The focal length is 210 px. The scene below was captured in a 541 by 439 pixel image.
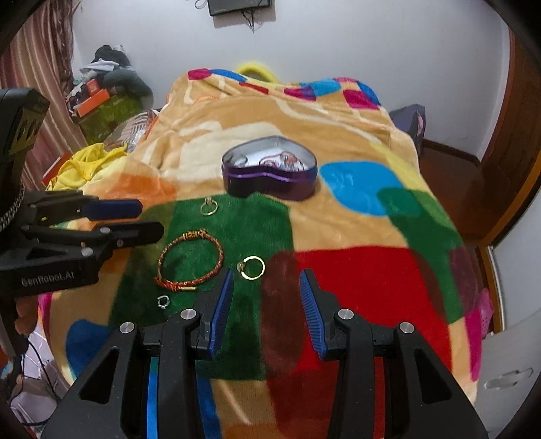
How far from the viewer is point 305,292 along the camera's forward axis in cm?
10.2

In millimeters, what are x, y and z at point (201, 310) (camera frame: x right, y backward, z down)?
(-26, -79, 36)

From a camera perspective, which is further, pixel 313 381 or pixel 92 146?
pixel 92 146

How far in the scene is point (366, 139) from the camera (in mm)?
293

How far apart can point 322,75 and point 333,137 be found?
118.3cm

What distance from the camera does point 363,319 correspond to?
0.071m

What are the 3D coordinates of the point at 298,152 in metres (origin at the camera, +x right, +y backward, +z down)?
(0.040, -0.229, -0.082)

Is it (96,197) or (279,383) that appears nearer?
(279,383)

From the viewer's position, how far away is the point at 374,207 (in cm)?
18.9

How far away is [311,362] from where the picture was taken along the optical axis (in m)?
0.108

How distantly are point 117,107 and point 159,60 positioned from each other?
492 mm

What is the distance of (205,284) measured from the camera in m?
0.147

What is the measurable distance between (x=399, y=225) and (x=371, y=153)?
13.2 cm

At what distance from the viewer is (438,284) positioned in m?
0.126

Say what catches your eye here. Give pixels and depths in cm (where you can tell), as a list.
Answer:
- small silver ring [163,301]
- gold ring [209,201]
- stone [241,266]: 15.8 cm
- red-gold braided bracelet [194,234]
- purple heart-shaped tin [270,172]: 19.6 cm

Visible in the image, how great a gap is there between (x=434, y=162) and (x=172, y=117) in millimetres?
1678

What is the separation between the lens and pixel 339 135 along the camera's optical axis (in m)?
0.294

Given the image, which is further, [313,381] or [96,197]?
[96,197]
